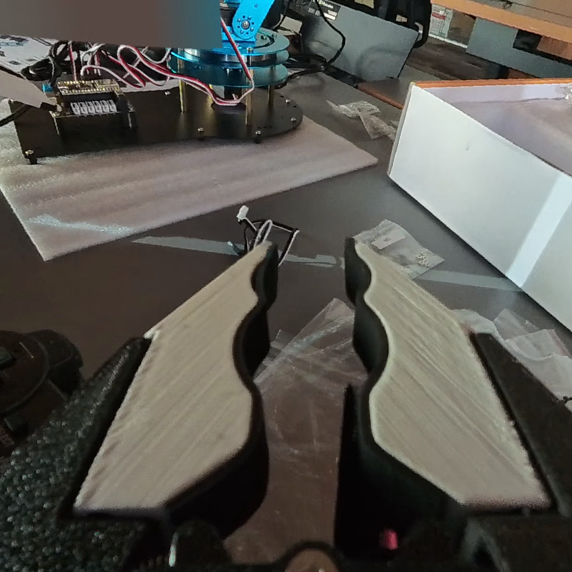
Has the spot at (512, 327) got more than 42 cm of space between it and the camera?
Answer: Nope.
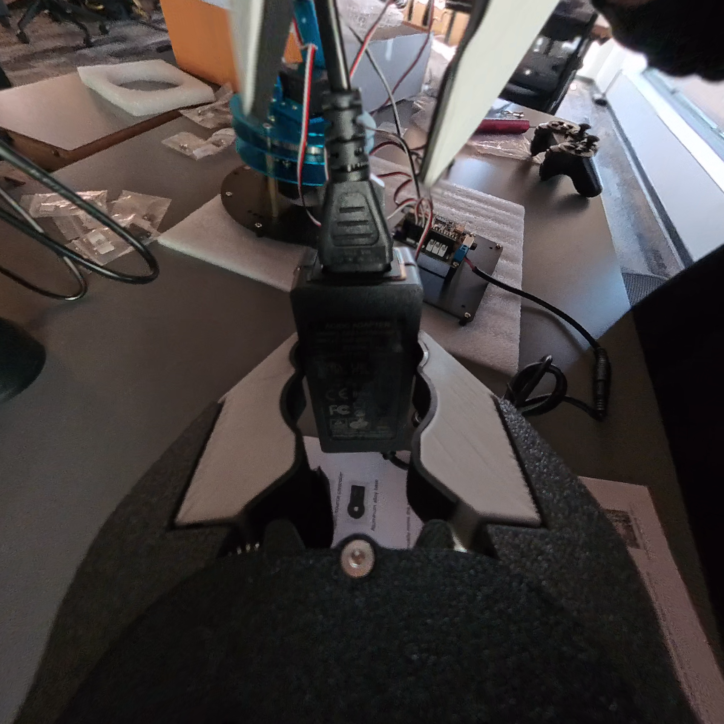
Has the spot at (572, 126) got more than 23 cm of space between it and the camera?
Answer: Yep.
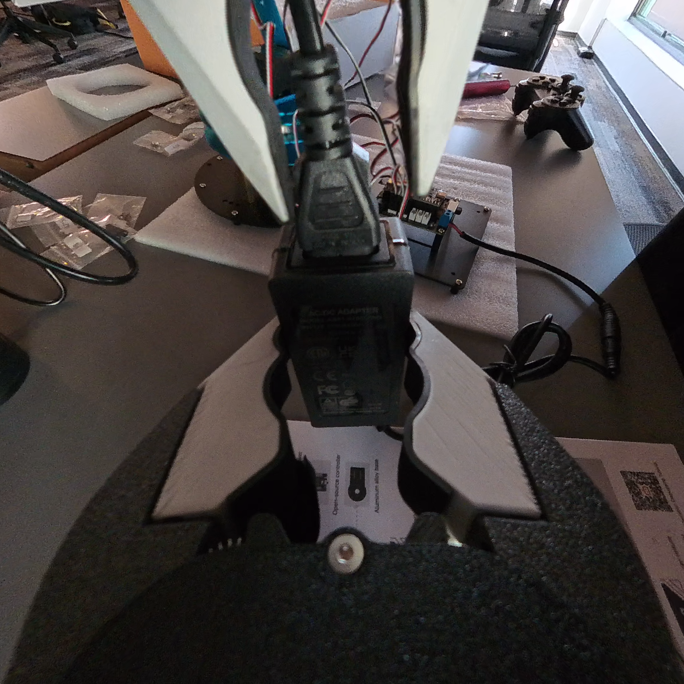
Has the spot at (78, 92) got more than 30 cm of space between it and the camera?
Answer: Yep.
